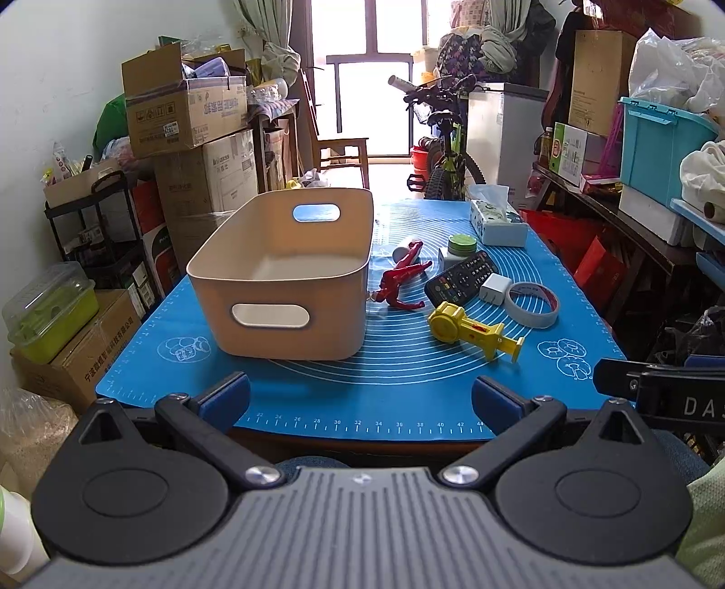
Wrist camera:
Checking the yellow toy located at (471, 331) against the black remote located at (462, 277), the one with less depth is the yellow toy.
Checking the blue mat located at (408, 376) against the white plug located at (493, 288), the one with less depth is the blue mat.
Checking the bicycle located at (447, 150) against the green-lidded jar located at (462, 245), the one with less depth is the green-lidded jar.
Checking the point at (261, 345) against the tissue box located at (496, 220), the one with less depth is the point at (261, 345).
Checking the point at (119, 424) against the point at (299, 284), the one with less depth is the point at (119, 424).
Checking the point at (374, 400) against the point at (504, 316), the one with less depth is the point at (374, 400).
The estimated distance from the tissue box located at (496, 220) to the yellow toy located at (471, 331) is 31.1 cm.
